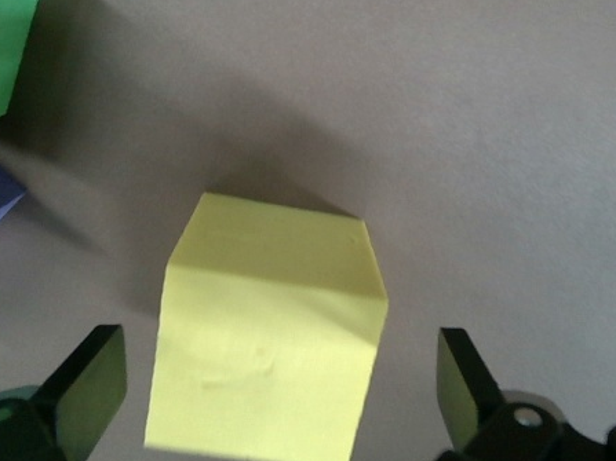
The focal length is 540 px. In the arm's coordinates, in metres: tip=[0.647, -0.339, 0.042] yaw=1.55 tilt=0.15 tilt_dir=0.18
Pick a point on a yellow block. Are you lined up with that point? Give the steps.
Yellow block: pixel (274, 307)
Where the gripper would land: (280, 357)
Offset right in the picture ≈ 0.000 m
Offset up in the picture ≈ 0.024 m
Picture right, in the arm's axes = (cos(yaw), sin(yaw)) = (cos(1.55), sin(1.55)) = (0.021, 1.000)
Picture up, in the arm's axes = (-sin(yaw), cos(yaw)) = (-1.000, 0.021)
Move = offset right × picture right + offset up × picture up = 0.000 × (0.021, 1.000) + 0.024 × (-1.000, 0.021) = (-0.024, 0.001) m
Goal = tip + move = (0.647, -0.339) + (-0.024, 0.001) = (0.623, -0.338) m
Length of the move = √((-0.024)² + 0.001²) = 0.024 m
Lined up (within 0.02 m)? 0.024 ≥ 0.02, so no
